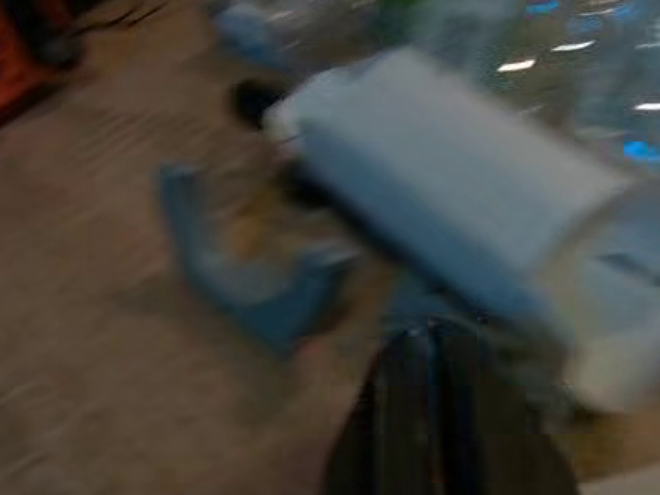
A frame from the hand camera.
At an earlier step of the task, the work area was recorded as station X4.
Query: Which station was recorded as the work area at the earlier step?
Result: Station X4.
Query: Please identify which of the blue-grey bracket at pixel [246, 281] and the white tube at pixel [471, 194] is nearest the camera.
Result: white tube
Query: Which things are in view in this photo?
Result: The view contains a large pale cylindrical object, a blue-grey curved piece, dark gripper fingers, a brown surface, an orange-red object at the upper left, and clear, shiny material at the upper right.
Query: what is distance of the point at [468, 308] to the camera
Report lengths in millimeters. Roughly is fine.
Result: 147
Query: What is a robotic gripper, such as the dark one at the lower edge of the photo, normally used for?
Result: It is normally used for grasping and moving objects.
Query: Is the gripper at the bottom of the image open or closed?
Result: The gripper appears to be closed, as its dark fingers are close together.
